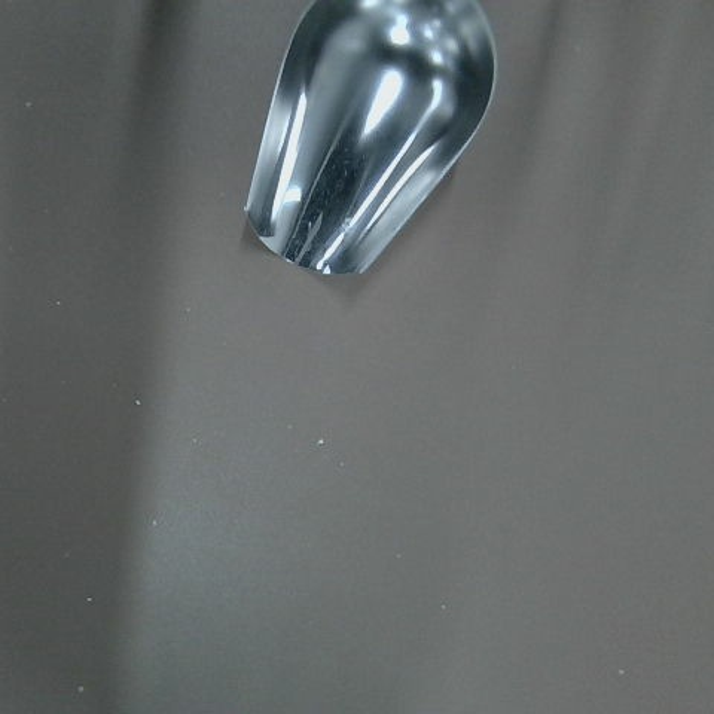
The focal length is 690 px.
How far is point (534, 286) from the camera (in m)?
0.366
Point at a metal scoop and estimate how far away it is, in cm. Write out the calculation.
Position in the image: (387, 81)
Edges: (272, 102), (460, 153)
Span in the image = sqrt((460 - 272)^2 + (153 - 102)^2) = 195 px
Physical span: about 9.3 cm
Depth = focal length * physical span / span in the image = 690 * 9.3 / 195 = 32.9 cm
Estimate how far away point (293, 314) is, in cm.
36.9
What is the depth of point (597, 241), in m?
0.363
